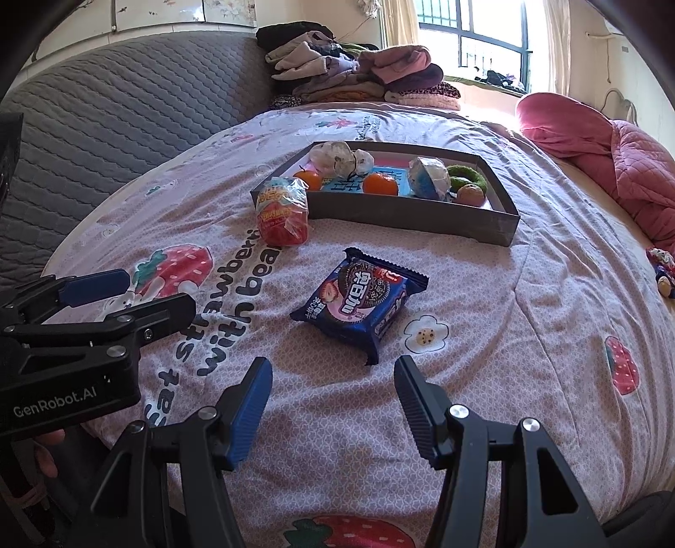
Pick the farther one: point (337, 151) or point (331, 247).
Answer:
point (337, 151)
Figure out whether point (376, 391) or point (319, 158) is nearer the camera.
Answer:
point (376, 391)
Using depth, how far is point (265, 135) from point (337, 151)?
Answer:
approx. 40.8 centimeters
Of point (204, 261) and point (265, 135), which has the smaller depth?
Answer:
point (204, 261)
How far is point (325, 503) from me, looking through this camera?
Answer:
approx. 9.9 centimeters
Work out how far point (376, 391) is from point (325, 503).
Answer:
approx. 7.0 centimeters
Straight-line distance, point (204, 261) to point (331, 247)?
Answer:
approx. 12.8 centimeters
